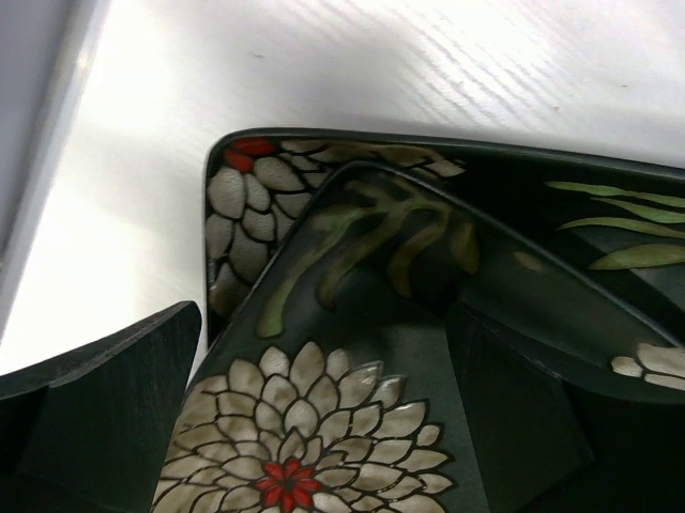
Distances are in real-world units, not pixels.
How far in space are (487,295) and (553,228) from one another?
0.03 meters

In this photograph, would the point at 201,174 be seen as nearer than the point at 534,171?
No

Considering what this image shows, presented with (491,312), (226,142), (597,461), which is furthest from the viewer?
(491,312)

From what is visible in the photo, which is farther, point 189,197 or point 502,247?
point 189,197

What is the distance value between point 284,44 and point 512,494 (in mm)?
145

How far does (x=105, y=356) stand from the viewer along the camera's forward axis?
0.09m

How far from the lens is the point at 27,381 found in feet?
0.25

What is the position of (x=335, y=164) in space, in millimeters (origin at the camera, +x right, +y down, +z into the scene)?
(-1, -30, 126)

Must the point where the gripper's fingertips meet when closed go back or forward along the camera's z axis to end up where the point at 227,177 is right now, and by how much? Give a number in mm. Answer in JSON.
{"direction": "back", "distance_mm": 21}

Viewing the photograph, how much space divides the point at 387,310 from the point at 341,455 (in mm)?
71

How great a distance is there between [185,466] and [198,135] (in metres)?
0.13

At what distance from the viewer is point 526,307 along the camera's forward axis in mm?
144

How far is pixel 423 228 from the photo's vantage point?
0.442 feet

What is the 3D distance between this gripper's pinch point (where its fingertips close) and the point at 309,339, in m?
0.01

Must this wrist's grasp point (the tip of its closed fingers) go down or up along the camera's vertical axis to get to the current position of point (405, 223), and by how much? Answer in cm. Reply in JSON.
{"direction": "up", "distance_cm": 3.0}

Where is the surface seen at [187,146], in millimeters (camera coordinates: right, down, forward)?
(-56, -43, 155)

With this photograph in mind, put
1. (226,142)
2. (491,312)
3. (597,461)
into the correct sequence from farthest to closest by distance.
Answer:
(491,312)
(226,142)
(597,461)

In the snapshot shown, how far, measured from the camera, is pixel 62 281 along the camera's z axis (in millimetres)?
184

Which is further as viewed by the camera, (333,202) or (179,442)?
(179,442)

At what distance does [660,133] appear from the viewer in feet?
0.46

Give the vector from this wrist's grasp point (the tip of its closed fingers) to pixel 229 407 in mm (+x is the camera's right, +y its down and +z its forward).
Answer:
(-38, 40, 16)

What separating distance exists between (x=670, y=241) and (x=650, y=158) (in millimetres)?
30

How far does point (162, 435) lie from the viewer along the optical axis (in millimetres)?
119

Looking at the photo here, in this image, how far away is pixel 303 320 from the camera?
0.15 metres

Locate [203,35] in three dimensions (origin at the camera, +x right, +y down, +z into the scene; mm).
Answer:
(-45, -76, 139)

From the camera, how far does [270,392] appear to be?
0.547 ft
